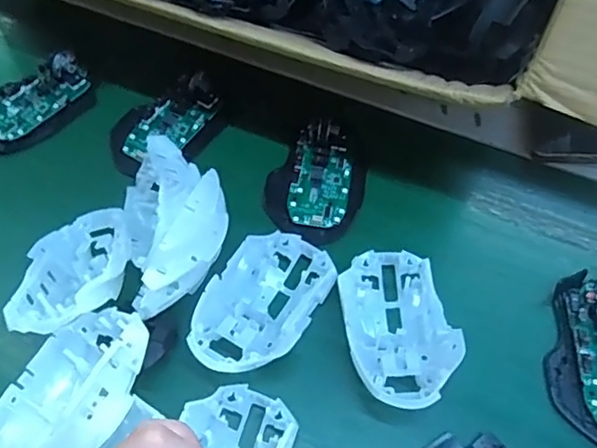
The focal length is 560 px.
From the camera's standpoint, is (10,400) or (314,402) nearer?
(10,400)

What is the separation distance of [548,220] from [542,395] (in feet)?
0.450

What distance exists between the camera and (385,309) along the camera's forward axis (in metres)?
0.394

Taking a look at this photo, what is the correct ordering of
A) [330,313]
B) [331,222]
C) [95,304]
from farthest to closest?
1. [331,222]
2. [330,313]
3. [95,304]

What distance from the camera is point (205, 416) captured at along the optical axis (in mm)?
341

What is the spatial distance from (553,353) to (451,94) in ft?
0.617

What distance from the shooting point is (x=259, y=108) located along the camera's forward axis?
2.515 ft

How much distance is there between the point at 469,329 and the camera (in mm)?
401

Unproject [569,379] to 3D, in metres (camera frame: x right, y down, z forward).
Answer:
(0.178, 0.102, 0.370)

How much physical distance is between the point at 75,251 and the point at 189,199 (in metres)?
0.096

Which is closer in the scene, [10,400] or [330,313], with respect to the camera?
[10,400]

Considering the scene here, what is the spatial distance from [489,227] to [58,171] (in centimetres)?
34.7

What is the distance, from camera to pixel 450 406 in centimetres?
37.2

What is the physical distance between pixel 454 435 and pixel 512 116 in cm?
27.1

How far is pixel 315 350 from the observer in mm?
378

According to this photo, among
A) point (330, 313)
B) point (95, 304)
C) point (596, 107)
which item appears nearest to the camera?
point (596, 107)

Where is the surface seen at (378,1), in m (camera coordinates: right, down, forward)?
(0.053, -0.147, 0.372)

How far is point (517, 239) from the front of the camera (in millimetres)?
430

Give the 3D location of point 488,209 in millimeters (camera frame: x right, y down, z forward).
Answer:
(150, -11, 447)

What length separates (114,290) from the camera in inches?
14.24

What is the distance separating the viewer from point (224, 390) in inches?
13.72

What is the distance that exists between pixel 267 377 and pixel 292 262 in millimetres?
84

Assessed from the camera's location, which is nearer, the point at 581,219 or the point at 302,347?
the point at 302,347
